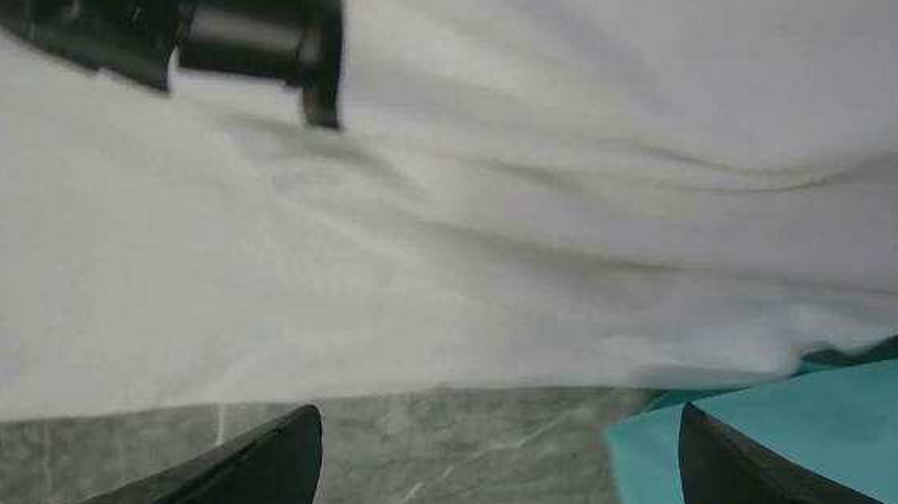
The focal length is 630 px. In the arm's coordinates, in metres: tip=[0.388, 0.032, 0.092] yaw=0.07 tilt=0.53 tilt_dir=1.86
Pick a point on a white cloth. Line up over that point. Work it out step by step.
White cloth: at (663, 175)
Going straight down, the gripper lands at: (533, 322)
Gap right in the image ≈ 0.041 m
Gap up in the image ≈ 0.050 m
Image right, in the arm's axes = (cos(yaw), sin(yaw)) = (cos(0.07), sin(0.07)) = (0.998, 0.070)
Image up, in the arm's axes = (-sin(yaw), cos(yaw)) = (-0.070, 0.998)
Move = gap right × image right + gap up × image up = 0.041 × (0.998, 0.070) + 0.050 × (-0.070, 0.998) = (0.037, 0.053) m
New position = tip + move = (0.388, 0.032) + (0.037, 0.053) = (0.425, 0.085) m
Length of the move = √(0.037² + 0.053²) = 0.065 m
Lined up to begin with (within 0.02 m)? 0.065 ≥ 0.02, so no
